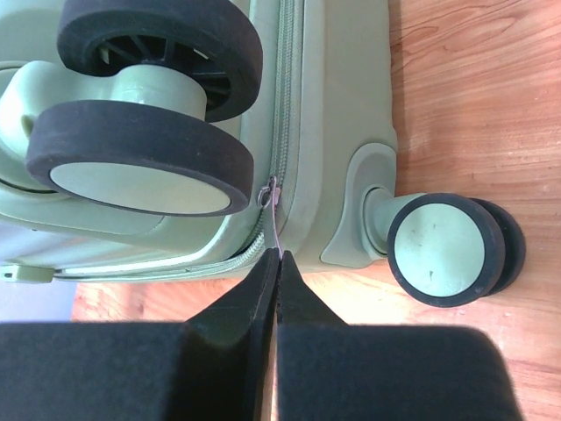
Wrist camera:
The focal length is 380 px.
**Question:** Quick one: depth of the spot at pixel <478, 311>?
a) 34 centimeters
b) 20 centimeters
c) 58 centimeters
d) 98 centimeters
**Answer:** b

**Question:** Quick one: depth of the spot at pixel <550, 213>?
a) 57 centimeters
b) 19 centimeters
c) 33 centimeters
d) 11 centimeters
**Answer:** b

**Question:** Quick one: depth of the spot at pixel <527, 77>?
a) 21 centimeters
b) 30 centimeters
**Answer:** a

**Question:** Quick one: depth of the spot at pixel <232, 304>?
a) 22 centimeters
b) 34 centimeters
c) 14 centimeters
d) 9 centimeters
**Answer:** d

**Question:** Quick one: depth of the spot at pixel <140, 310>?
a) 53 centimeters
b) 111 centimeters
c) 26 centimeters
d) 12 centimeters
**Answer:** a

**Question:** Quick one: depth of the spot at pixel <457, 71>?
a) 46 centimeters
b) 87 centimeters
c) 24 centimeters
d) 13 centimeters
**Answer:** c

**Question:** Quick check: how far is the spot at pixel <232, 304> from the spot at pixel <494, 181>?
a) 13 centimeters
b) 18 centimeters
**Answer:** b

